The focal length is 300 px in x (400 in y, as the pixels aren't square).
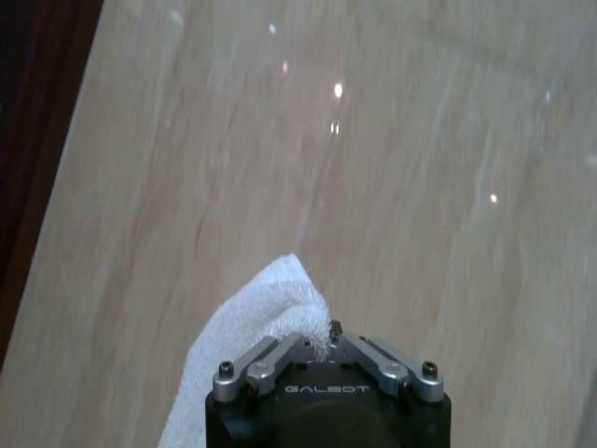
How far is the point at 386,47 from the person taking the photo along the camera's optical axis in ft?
0.871

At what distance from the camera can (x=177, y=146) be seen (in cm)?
27.8

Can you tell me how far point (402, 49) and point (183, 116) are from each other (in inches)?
7.97

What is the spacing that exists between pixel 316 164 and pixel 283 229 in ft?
0.170

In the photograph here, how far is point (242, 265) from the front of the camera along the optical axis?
269mm

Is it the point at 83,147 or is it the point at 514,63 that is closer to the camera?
the point at 514,63

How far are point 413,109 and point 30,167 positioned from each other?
1.151 ft

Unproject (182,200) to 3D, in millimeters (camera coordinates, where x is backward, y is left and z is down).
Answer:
(-276, 109, -19)

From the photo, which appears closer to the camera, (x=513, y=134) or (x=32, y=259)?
(x=513, y=134)

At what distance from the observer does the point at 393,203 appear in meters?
0.260

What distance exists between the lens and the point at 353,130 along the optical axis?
26.5 cm

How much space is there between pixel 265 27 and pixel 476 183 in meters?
0.212

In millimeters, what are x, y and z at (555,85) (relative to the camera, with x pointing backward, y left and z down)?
(-254, -214, -90)

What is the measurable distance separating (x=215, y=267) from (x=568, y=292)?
298mm

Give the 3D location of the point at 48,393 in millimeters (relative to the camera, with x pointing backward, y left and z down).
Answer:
(-281, 237, 116)

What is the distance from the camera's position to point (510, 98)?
0.256 meters

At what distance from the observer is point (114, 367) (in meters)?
0.276

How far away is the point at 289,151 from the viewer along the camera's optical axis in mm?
269

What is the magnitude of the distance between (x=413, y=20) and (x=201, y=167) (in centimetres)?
21.2

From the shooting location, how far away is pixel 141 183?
0.280 m
